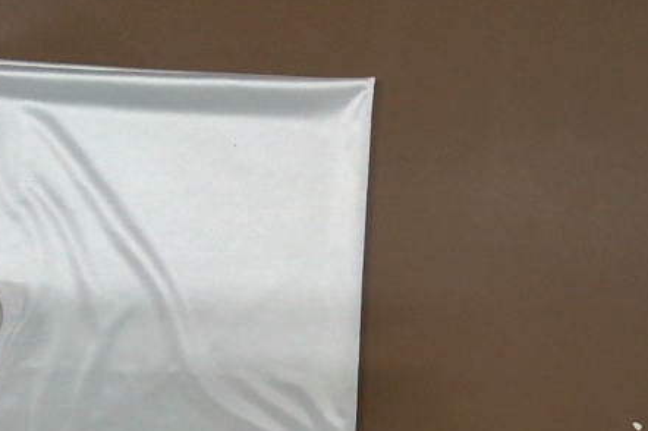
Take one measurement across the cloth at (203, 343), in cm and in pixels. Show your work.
Actual size ≈ 40.6 cm
Edges: (0, 333), (356, 351)
Size in pixels = √((356 - 0)² + (351 - 333)²) = 356 px
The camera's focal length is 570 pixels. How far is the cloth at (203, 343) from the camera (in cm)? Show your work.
Distance = focal length × actual size / size in pixels = 570 × 40.6 / 356 = 65.0 cm
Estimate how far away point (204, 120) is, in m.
0.615
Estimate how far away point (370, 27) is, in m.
0.603
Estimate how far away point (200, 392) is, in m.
0.626
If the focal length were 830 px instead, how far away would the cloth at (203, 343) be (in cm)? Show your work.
Distance = focal length × actual size / size in pixels = 830 × 40.6 / 356 = 94.7 cm
